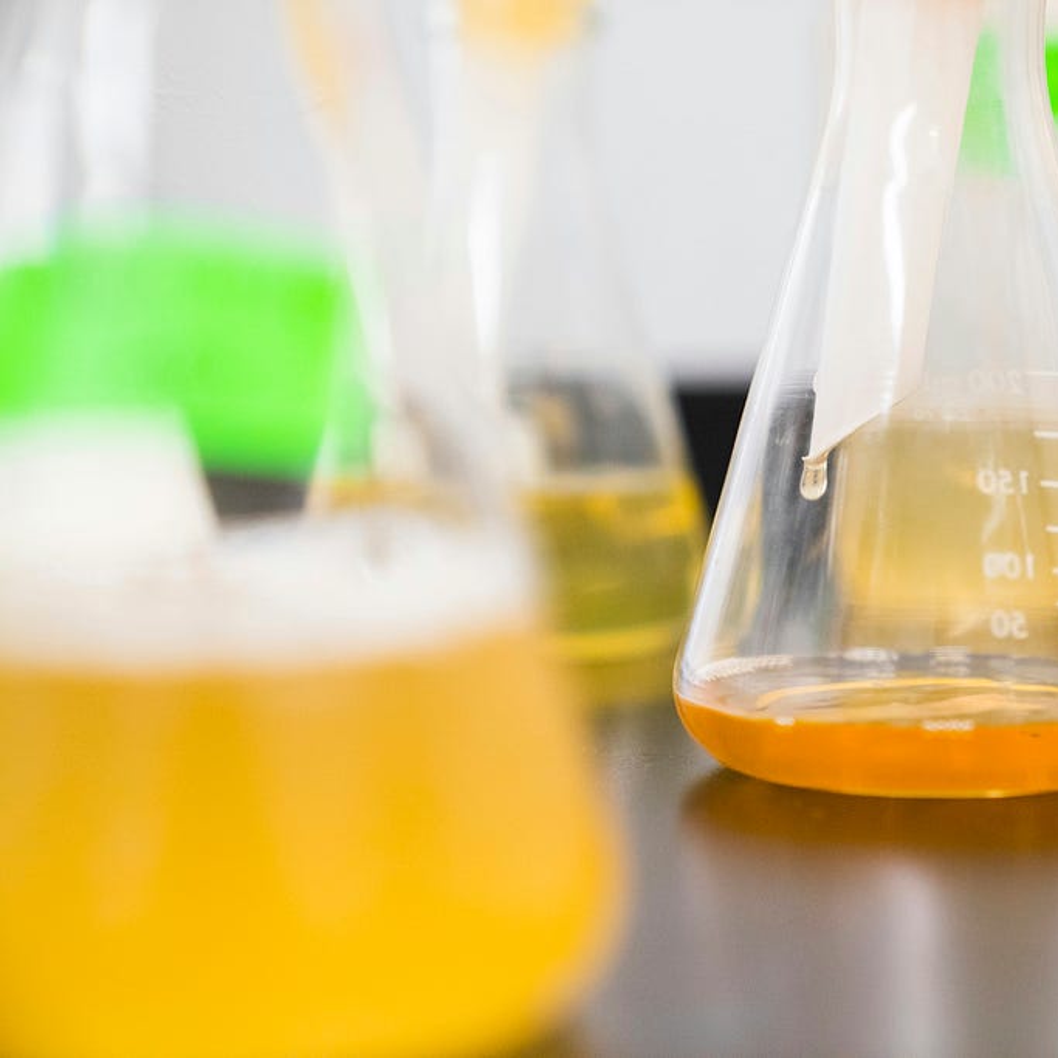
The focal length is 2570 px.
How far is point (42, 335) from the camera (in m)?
0.32
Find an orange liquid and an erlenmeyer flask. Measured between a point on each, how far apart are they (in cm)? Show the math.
Orange liquid: at (934, 742), depth ≈ 41.5 cm
Erlenmeyer flask: at (594, 420), depth ≈ 57.5 cm
Offset across the image ≈ 8.9 cm
Depth offset = 57.5 - 41.5 = 16.0 cm
Distance = sqrt(offset across the image^2 + depth offset^2) = sqrt(8.9^2 + 16.0^2) = 18.3 cm
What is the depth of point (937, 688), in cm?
43.2
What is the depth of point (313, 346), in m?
0.33
